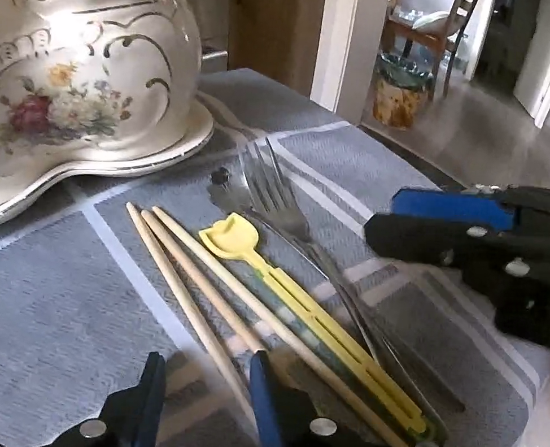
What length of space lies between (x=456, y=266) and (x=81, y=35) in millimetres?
168

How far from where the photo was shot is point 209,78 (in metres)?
0.302

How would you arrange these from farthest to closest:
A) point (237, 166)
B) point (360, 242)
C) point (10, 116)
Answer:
point (237, 166), point (360, 242), point (10, 116)

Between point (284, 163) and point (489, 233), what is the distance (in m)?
0.142

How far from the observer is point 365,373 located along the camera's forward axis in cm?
12.3

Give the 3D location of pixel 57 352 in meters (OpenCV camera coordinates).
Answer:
(-0.085, 0.050, 0.110)

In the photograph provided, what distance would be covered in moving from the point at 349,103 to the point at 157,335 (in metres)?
1.258

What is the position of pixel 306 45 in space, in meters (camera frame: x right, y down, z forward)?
(0.125, -0.572, 1.015)

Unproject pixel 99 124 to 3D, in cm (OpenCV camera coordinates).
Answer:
(-7.9, -4.9, 14.4)

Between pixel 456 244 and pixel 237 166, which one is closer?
pixel 456 244

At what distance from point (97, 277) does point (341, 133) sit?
0.665 feet

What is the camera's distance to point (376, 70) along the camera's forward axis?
4.526ft

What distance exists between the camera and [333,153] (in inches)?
9.44

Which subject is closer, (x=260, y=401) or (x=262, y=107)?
(x=260, y=401)

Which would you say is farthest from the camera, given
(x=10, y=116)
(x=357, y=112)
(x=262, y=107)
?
(x=357, y=112)

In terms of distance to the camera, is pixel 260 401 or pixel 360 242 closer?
pixel 260 401

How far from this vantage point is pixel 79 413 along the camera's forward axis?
0.096 m

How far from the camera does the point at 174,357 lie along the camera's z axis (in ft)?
0.395

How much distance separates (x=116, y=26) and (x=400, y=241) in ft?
0.463

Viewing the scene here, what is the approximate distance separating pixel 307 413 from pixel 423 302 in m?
0.105

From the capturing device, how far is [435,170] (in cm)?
129.6

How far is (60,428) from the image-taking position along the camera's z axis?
90mm

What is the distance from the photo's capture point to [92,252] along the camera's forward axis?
0.490 feet
